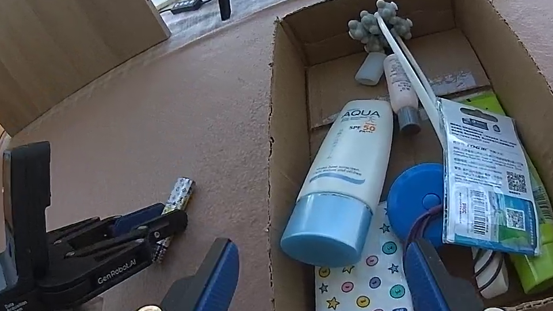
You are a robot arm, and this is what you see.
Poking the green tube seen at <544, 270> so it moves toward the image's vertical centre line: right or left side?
right

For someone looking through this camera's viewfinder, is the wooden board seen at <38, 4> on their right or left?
left

